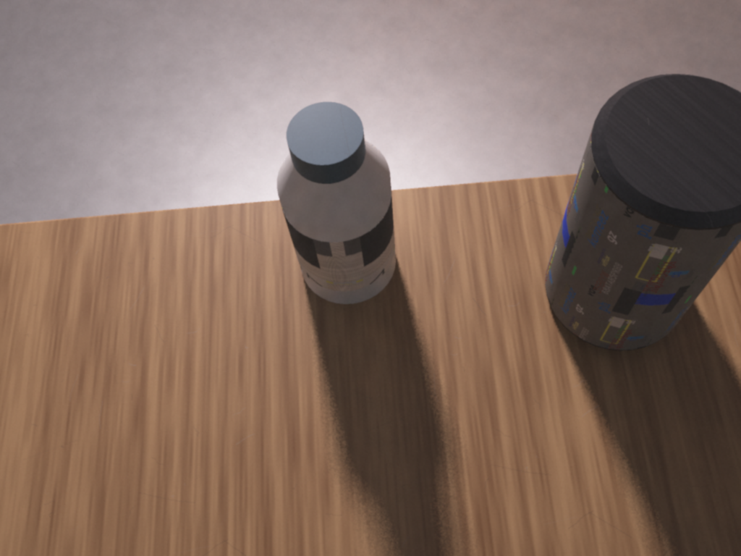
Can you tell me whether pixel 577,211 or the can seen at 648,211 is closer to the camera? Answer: can seen at 648,211
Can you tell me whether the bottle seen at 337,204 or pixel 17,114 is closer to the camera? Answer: bottle seen at 337,204
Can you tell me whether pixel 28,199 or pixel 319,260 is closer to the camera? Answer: pixel 319,260
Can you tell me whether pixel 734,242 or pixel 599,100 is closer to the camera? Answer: pixel 734,242
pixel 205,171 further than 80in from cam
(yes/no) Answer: no
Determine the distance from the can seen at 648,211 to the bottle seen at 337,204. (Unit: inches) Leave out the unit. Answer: 4.6
